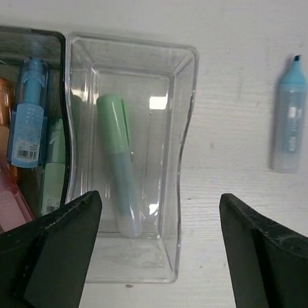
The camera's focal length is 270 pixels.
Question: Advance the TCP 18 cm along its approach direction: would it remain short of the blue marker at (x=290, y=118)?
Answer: nope

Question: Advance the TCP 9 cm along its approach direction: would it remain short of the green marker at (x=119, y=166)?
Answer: nope

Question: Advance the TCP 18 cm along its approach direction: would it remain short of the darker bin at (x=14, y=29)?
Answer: nope

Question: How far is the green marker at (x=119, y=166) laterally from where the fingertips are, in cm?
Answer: left: 3.5

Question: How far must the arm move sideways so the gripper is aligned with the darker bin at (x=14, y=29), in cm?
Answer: left: 8.5

